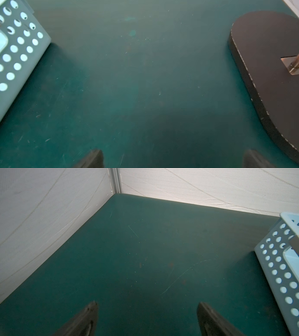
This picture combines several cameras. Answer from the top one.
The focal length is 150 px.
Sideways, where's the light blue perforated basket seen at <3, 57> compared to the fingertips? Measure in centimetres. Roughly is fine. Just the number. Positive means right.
-20

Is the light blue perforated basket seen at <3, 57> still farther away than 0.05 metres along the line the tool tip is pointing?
yes

